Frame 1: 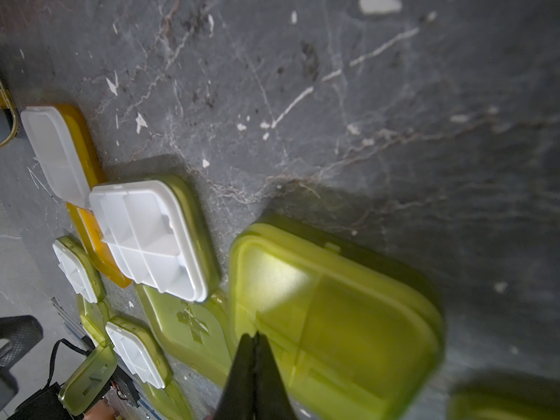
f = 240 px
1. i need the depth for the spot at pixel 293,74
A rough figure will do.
0.08 metres
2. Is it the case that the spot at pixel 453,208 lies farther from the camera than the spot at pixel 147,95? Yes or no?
No
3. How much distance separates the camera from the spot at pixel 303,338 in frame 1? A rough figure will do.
0.09 metres
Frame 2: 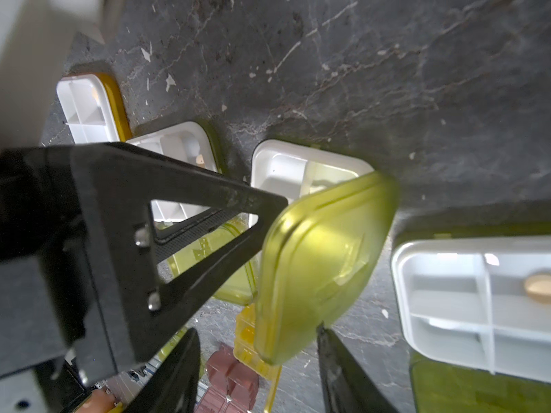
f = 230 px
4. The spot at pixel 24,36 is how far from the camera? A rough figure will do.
0.06 metres
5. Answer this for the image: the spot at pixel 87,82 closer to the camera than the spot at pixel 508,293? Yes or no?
No
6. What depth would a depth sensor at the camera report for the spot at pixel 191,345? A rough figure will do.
0.08 metres
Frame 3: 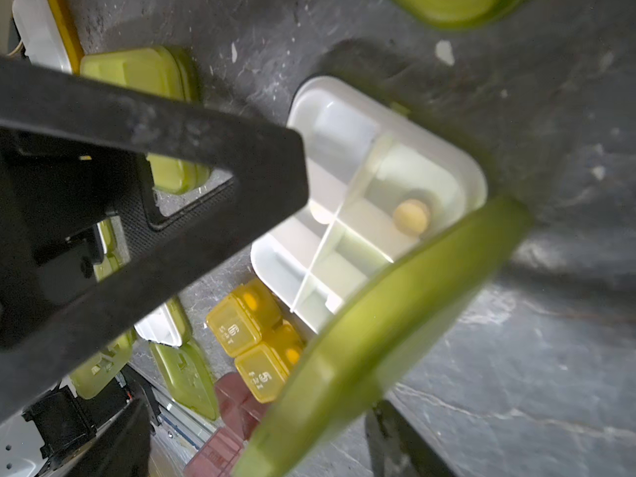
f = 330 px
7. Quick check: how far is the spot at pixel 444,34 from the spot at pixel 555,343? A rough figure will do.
0.09 metres
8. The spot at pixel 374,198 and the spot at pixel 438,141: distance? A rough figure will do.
0.03 metres
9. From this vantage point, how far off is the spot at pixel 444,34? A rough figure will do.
0.10 metres
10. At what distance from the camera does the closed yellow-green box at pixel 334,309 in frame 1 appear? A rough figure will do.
0.08 metres
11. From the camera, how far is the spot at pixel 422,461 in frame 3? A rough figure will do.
0.08 metres
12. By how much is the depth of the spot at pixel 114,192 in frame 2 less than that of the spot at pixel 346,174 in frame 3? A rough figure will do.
0.07 metres
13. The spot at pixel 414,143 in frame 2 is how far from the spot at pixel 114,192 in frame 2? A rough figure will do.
0.12 metres
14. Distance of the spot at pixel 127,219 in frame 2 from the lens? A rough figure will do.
0.06 metres
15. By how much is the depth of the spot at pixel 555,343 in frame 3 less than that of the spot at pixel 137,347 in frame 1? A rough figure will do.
0.11 metres
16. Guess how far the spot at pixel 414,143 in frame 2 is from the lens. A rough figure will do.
0.11 metres
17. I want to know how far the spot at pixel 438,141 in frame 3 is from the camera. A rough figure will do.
0.11 metres
